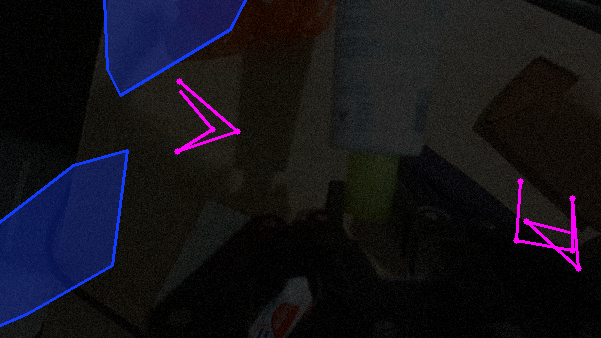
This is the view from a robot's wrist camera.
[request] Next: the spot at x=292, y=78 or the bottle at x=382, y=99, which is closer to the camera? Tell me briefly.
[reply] The bottle at x=382, y=99, it seems.
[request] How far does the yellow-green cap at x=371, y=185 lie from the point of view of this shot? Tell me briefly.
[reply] Close to 15.1cm.
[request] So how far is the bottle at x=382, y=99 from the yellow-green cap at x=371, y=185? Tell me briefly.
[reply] roughly 3.7cm
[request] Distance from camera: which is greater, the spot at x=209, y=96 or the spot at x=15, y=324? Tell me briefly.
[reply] The spot at x=15, y=324 is the more distant one.
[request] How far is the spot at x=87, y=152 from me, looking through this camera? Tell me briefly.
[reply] Roughly 27.6cm.
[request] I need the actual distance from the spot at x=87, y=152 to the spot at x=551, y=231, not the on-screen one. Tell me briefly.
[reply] I get 41.8cm.
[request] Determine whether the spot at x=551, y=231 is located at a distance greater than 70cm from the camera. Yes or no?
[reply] No.
